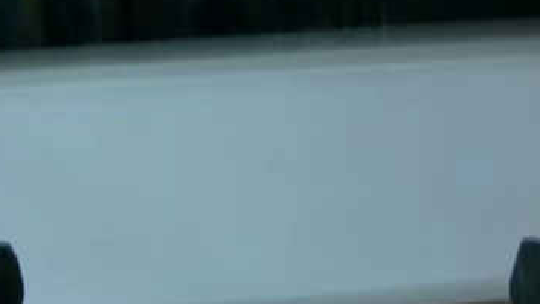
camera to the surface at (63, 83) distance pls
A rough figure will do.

Looks like 58 cm.

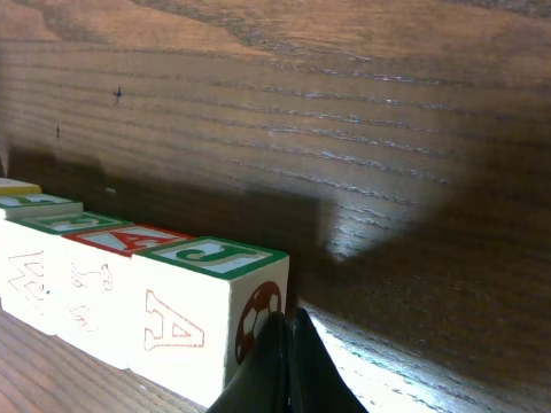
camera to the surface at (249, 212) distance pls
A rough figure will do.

Looks like 11 cm.

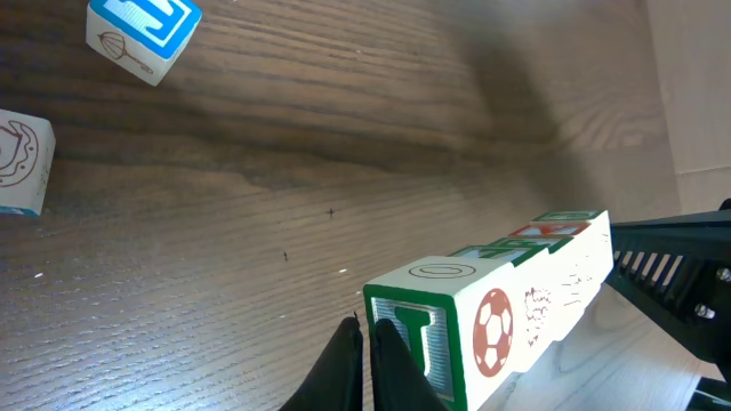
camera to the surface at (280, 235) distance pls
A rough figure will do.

Looks like 20 cm.

